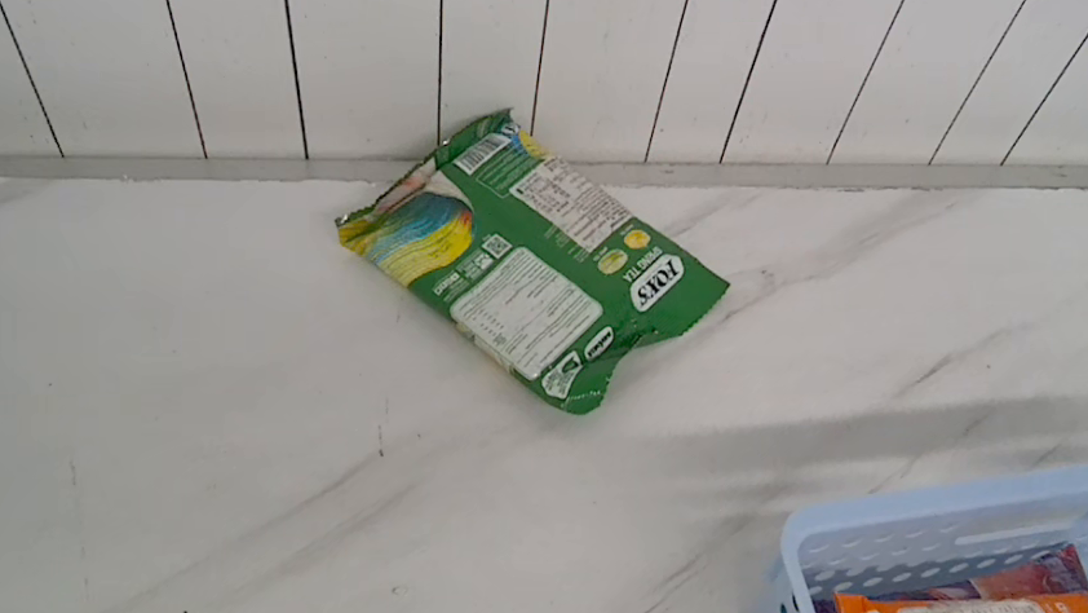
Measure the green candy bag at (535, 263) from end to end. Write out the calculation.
Physical size ≈ 15.9 cm
Opposite edges: (414, 169), (639, 344)
Size in the image = √((639 - 414)² + (344 - 169)²) = 285 px
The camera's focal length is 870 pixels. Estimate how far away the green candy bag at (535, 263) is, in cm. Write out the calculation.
Depth = focal length · physical size / size in the image = 870 · 15.9 / 285 = 48.5 cm
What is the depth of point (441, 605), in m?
0.381
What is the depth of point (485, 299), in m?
0.446
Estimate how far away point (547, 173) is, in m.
0.494
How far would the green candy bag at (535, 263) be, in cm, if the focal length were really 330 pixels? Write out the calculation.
Depth = focal length · physical size / size in the image = 330 · 15.9 / 285 = 18.4 cm
